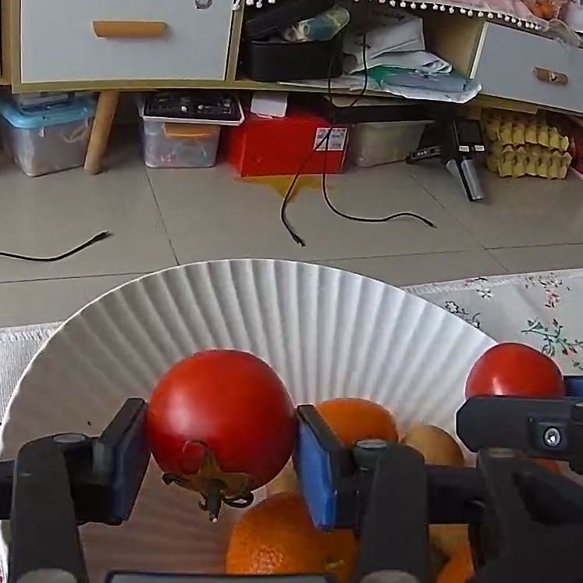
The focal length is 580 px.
the red tomato at column 219, row 418 how wide
37 mm.

Along the viewing direction, how far away is the cabinet at column 5, row 13?
810 mm.

